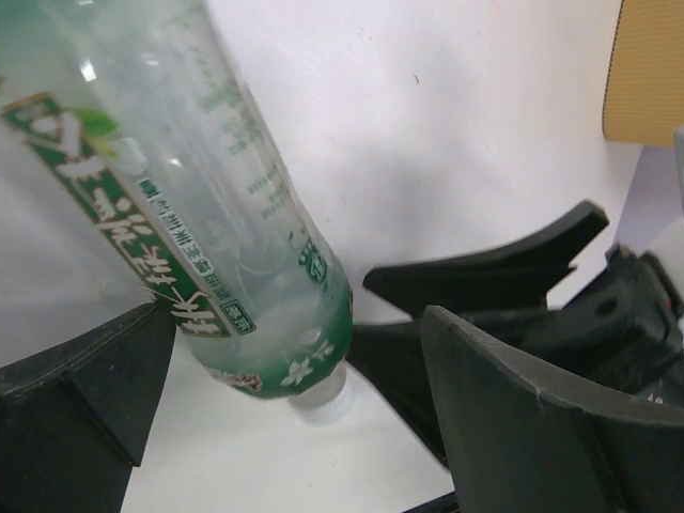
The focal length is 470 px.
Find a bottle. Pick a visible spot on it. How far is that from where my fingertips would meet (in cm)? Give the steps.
Where the fingertips would meet: at (295, 313), depth ~ 14.9 cm
Bottle: at (106, 77), depth ~ 10.0 cm
Ahead = object depth - fingertip depth = 10.0 - 14.9 = -4.9 cm
Right of the fingertips ~ -3.9 cm
Down from the fingertips ~ -5.6 cm
Distance = sqrt(ahead**2 + right**2 + down**2) = sqrt((-4.9)**2 + (-3.9)**2 + (-5.6)**2) = 8.4 cm
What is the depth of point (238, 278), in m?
0.137
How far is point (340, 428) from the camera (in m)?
0.298
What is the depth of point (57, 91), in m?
0.099
